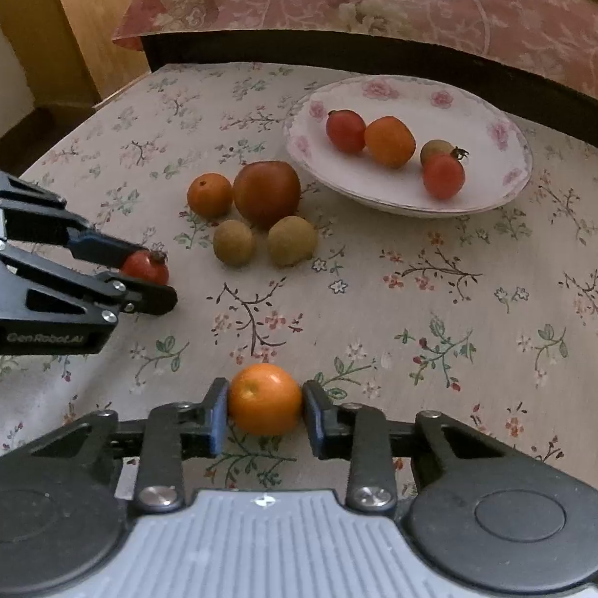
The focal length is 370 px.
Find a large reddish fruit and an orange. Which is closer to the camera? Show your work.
Large reddish fruit: at (267, 190), depth ≈ 20.8 cm
Orange: at (265, 397), depth ≈ 13.2 cm
Compare the depths: 13.2 < 20.8
Closer: orange
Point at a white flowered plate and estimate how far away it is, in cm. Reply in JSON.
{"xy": [436, 111], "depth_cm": 25.9}
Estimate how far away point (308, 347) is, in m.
0.186
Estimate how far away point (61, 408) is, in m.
0.187
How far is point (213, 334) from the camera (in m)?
0.200
